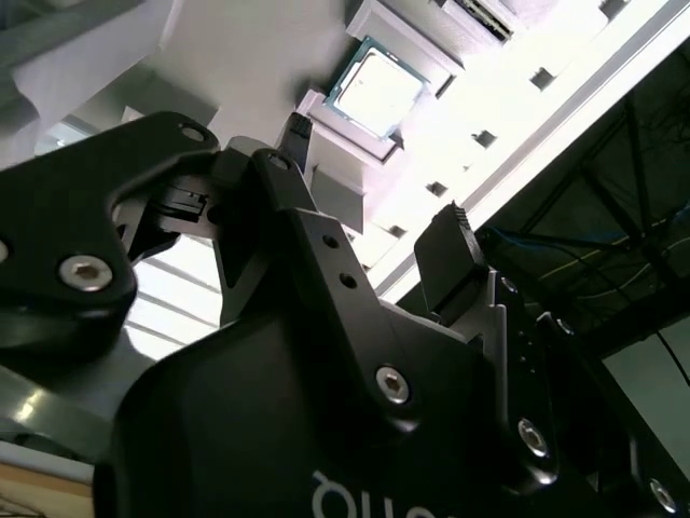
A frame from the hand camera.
Is the cpu at pixel column 376, row 89 less than 3.3 inches from the camera?
a: Yes b: No
b
Judging from the image, how far is the cpu at pixel column 376, row 89 from the surface at column 505, row 270?
a: 27 inches b: 14 inches c: 52 inches
c
How much further from the lens than the surface at column 343, row 154 is the surface at column 505, row 270?
a: 67 inches b: 46 inches c: 99 inches
b
